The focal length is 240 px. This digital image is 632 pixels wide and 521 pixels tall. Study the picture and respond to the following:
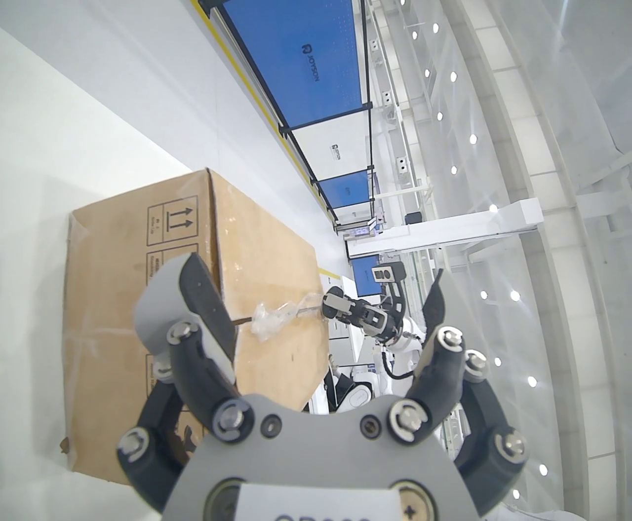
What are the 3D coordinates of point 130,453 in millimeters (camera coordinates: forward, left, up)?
(62, 55, -55)

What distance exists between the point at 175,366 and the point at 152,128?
134.5 cm

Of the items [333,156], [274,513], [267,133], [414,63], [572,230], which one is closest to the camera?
[274,513]

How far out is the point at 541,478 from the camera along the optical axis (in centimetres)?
436.6

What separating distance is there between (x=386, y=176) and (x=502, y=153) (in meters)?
2.56

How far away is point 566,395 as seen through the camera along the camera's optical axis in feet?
13.17

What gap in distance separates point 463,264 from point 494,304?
141.2 centimetres

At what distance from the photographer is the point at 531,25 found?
3910mm

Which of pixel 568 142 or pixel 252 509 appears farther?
pixel 568 142

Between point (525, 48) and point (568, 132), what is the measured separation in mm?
2037

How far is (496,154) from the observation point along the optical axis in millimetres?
4950

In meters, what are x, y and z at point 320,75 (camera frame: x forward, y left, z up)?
(2.199, 0.027, 1.774)

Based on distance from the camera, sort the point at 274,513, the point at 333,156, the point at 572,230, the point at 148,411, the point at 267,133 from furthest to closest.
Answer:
the point at 572,230 → the point at 333,156 → the point at 267,133 → the point at 148,411 → the point at 274,513

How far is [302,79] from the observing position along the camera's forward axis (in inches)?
87.12

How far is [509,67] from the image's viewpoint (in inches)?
177.94

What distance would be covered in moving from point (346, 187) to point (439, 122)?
4420 millimetres

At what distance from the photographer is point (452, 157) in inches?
250.97

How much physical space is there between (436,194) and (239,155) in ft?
20.45

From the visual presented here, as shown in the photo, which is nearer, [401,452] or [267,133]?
[401,452]

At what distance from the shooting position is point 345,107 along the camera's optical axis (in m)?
2.62

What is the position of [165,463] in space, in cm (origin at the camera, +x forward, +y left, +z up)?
(6.1, 4.4, -5.6)

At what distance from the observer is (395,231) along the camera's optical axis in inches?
236.66

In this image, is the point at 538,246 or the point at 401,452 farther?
the point at 538,246
